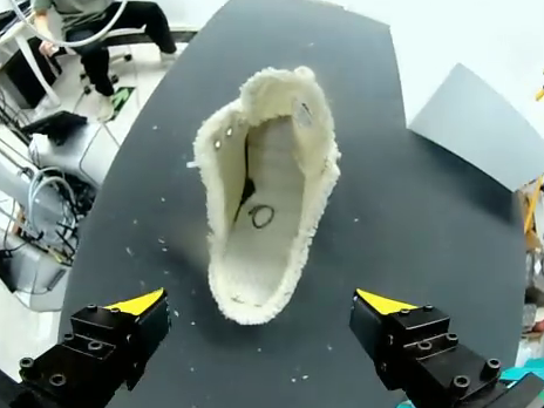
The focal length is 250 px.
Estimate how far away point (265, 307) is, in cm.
17.4
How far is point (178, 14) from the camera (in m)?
1.225
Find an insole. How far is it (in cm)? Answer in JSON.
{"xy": [255, 262], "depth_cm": 21.6}
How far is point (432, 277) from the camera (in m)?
0.232
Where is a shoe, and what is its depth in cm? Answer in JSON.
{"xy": [265, 150], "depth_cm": 25.8}
